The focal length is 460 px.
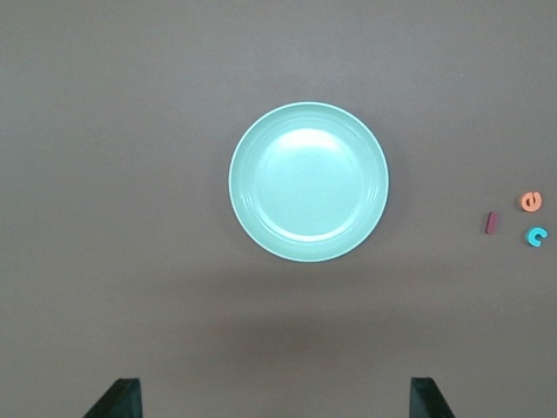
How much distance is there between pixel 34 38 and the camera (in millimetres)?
592

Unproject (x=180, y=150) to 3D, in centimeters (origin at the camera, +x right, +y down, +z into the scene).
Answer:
(-12.5, -7.4, 59.3)

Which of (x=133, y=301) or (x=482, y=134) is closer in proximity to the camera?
(x=482, y=134)

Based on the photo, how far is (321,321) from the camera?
0.603 m

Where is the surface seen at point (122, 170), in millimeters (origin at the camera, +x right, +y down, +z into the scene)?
(-200, -49, 601)

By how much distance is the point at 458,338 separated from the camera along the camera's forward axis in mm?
592

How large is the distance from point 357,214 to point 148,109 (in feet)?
0.975

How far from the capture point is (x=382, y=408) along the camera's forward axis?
0.609 m

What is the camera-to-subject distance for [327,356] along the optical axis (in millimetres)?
607

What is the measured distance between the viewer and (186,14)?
1.887 feet

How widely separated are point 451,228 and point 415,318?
129 mm

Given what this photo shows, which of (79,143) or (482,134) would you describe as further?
(79,143)

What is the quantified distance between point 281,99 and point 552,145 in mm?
351

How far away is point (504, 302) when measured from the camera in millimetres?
583

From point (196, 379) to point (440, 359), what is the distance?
0.331 metres

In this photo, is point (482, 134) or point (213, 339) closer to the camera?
point (482, 134)

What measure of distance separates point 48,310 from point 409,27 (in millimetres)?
599

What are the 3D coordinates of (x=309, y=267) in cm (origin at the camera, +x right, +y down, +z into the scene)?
(4.1, 7.6, 59.6)

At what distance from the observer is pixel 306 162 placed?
576 mm

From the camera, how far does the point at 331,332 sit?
0.603m

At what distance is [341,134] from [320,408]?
370mm
